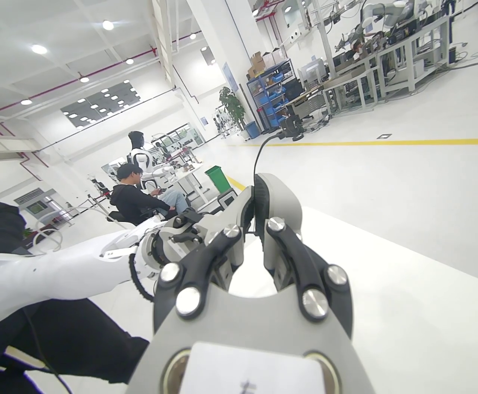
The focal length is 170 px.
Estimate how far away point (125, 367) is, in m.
0.630
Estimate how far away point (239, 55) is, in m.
4.305
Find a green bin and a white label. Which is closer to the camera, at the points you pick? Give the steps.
Green bin: at (214, 172), depth ≈ 257.3 cm
White label: at (216, 368), depth ≈ 4.4 cm
Depths: 4.4 < 257.3
Answer: white label
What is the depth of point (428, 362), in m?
0.222
